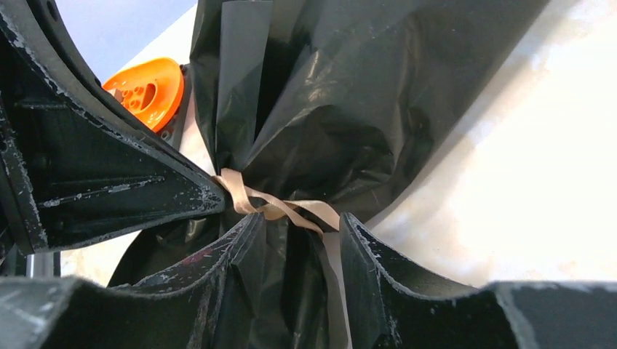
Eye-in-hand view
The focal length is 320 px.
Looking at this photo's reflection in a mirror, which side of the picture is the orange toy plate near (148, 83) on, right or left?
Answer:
Right.
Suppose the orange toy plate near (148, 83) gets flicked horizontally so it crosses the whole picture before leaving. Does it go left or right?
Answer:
Right.
